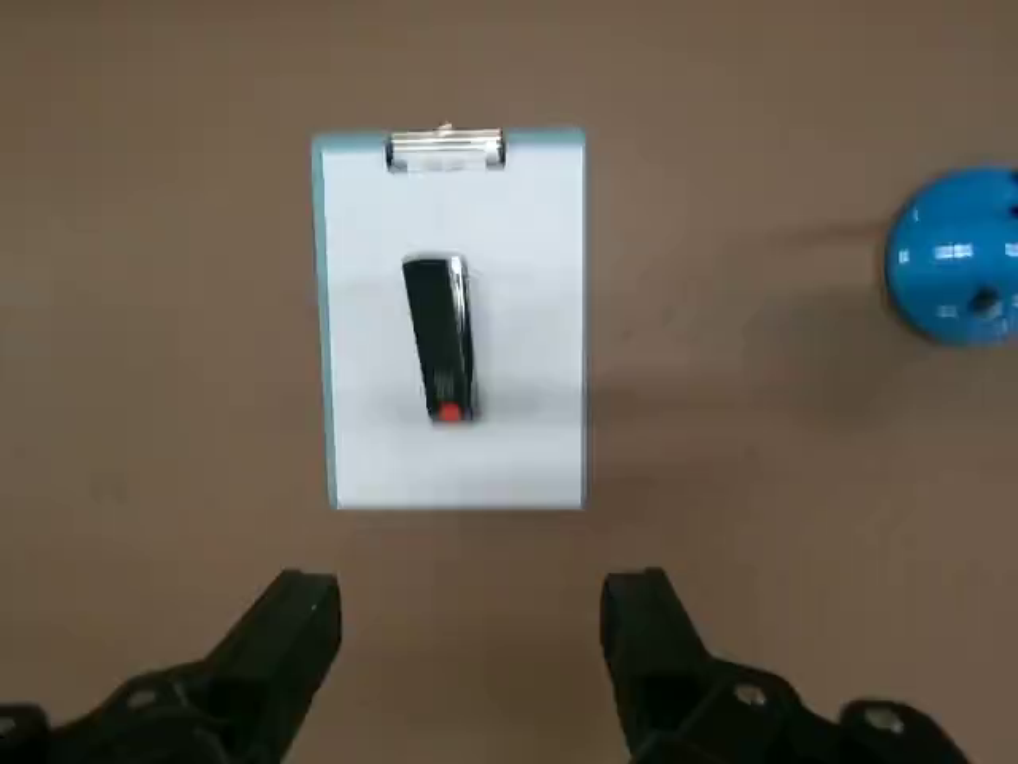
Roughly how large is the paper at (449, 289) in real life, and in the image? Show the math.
Physical size ≈ 31.1 cm
Endpoints: (448, 129), (452, 508)
Apparent size = √((452 - 448)² + (508 - 129)²) = 379 px
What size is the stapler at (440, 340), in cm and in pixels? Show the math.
Physical size ≈ 12.3 cm
Endpoints: (434, 254), (446, 422)
Apparent size = √((446 - 434)² + (422 - 254)²) = 168 px
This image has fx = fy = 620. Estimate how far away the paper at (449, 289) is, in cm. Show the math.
Distance = focal length · physical size / apparent size = 620 · 31.1 / 379 = 50.9 cm
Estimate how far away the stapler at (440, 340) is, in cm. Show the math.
Distance = focal length · physical size / apparent size = 620 · 12.3 / 168 = 45.4 cm
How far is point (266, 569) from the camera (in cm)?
54.2
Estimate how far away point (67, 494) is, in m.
0.538
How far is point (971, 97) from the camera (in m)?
0.474
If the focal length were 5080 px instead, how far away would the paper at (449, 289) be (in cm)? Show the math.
Distance = focal length · physical size / apparent size = 5080 · 31.1 / 379 = 416.9 cm
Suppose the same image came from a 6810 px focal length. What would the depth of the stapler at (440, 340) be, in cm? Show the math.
Distance = focal length · physical size / apparent size = 6810 · 12.3 / 168 = 498.6 cm
